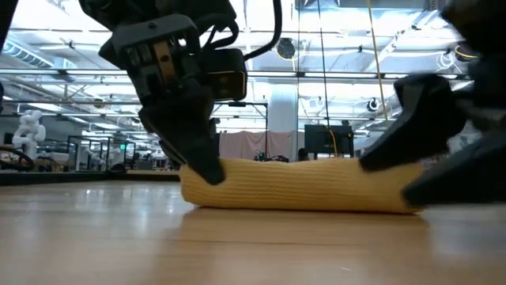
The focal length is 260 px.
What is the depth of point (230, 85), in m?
0.272
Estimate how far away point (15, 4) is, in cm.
38.9
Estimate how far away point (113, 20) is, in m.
0.289
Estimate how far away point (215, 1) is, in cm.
26.2
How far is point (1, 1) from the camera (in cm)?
37.4
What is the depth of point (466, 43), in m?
0.173
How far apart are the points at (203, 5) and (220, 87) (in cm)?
8.2
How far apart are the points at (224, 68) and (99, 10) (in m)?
0.163
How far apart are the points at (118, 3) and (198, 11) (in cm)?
9.3
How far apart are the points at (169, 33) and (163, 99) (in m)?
0.054
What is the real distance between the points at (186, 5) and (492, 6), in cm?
23.7
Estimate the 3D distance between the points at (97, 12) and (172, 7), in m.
0.164
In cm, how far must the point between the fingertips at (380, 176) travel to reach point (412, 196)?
3.2
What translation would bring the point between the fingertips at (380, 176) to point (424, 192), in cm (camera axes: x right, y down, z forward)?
0.7, 0.4, -3.4
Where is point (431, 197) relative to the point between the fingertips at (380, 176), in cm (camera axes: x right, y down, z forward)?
1.0, 0.6, -3.4
